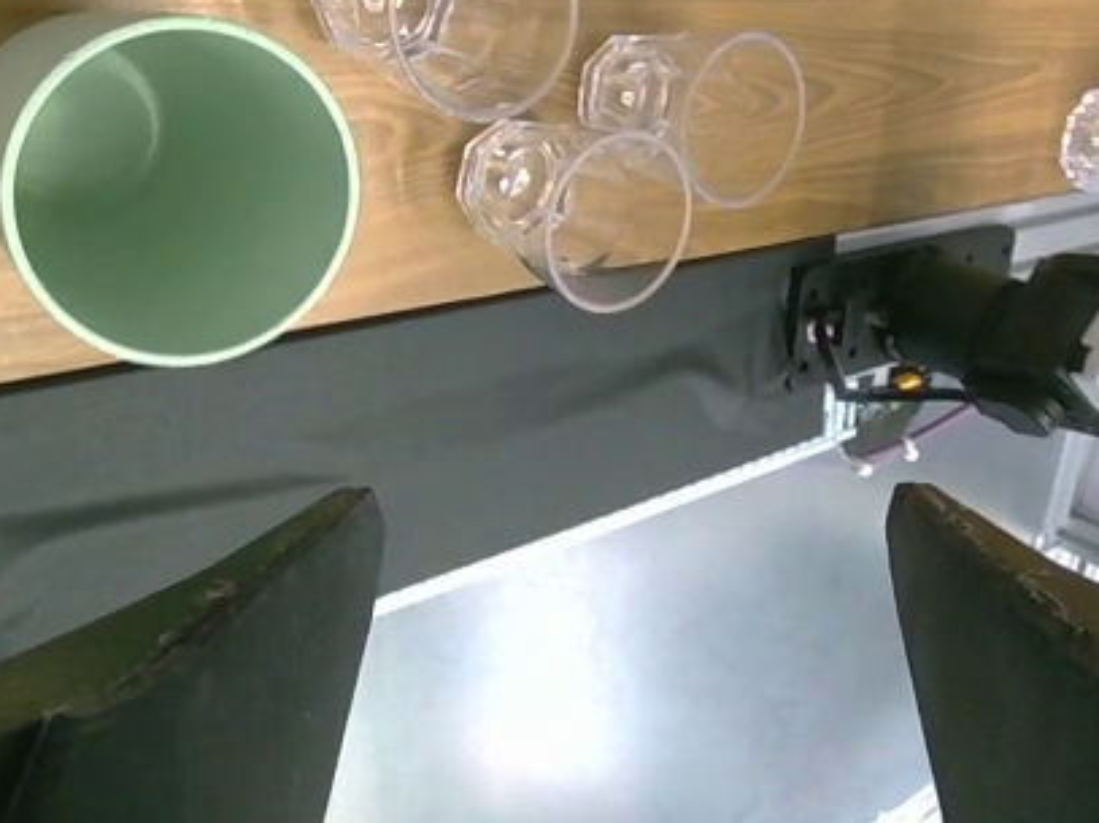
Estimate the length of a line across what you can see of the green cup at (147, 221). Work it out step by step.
True size ≈ 7.7 cm
Edges: (57, 312), (303, 66)
Size in pixels = √((303 − 57)² + (312 − 66)²) = 348 px
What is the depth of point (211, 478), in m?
0.371
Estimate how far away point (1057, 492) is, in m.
0.852
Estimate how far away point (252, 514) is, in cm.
38.5
